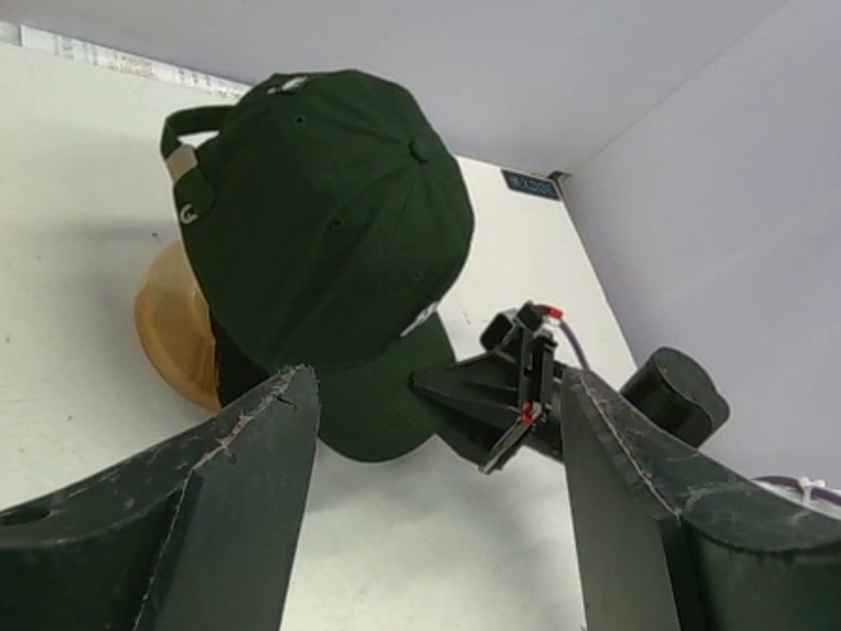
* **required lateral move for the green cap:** left
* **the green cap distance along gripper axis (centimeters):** 21
